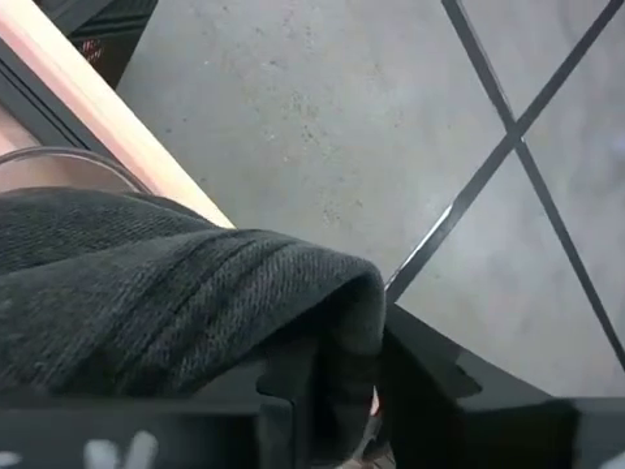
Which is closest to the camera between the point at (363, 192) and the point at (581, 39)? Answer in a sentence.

Between the point at (581, 39) and the point at (363, 192), the nearer to the camera turns out to be the point at (363, 192).

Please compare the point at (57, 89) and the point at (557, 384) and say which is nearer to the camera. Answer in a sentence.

Of the point at (557, 384) and the point at (57, 89), the one nearer the lens is the point at (57, 89).

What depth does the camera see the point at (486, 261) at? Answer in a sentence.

The point at (486, 261) has a depth from the camera of 1.75m.

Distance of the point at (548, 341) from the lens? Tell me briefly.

The point at (548, 341) is at a depth of 2.04m.

